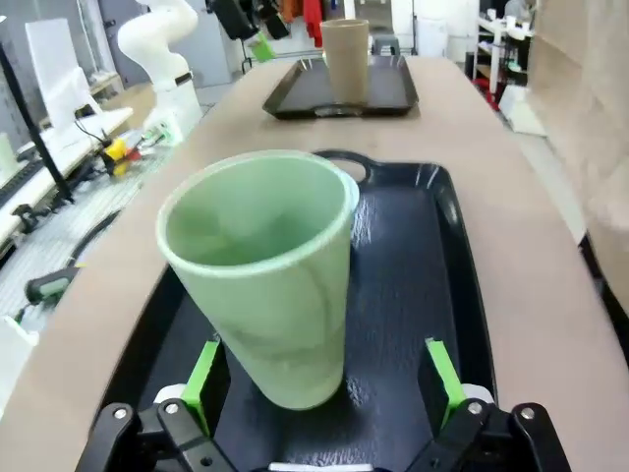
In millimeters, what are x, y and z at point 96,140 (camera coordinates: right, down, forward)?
(-735, -346, 982)

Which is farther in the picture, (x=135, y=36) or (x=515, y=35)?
(x=515, y=35)

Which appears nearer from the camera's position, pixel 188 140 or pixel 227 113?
pixel 188 140

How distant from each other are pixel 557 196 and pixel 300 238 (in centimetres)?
213.2

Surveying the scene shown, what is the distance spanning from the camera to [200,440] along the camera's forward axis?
0.08 meters

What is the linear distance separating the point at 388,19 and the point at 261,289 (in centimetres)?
417.0

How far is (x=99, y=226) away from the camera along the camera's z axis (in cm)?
69.1

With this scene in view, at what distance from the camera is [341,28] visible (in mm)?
523

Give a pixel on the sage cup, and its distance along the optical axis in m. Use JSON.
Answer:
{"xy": [266, 266], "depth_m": 0.122}

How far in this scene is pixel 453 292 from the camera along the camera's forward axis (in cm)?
29.8

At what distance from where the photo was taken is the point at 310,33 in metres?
3.59

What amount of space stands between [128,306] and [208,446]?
308mm

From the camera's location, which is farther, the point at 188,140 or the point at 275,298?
the point at 188,140

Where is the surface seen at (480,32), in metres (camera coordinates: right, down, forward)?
(1.512, -1.997, 2.709)

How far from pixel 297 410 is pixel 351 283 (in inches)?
5.00

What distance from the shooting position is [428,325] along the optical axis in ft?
0.92

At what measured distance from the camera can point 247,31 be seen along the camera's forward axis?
35.1 cm

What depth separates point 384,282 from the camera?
317 millimetres
